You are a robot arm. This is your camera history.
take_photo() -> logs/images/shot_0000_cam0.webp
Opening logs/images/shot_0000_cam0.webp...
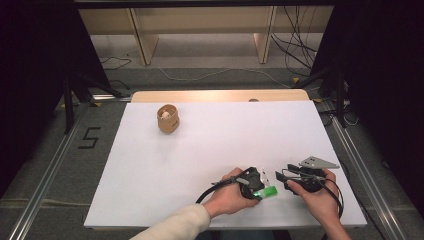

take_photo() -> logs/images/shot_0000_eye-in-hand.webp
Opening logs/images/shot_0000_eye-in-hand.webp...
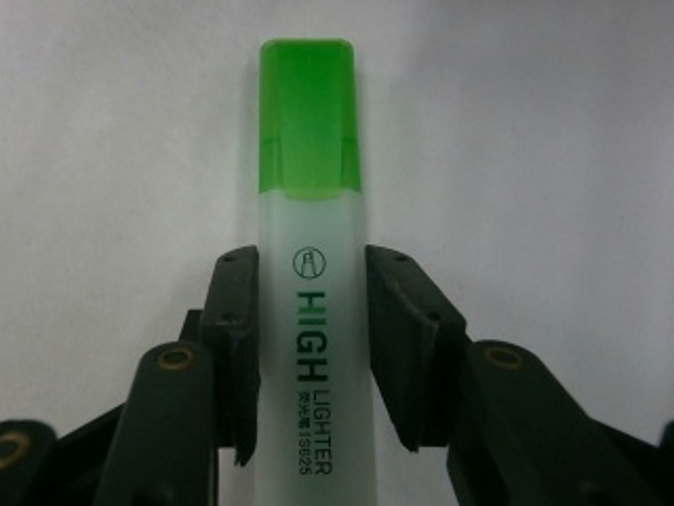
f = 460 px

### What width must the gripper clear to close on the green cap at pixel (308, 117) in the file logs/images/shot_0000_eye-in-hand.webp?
21mm

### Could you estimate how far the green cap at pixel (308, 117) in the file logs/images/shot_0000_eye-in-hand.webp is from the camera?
98mm

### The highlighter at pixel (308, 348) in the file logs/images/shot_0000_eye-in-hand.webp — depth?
84mm

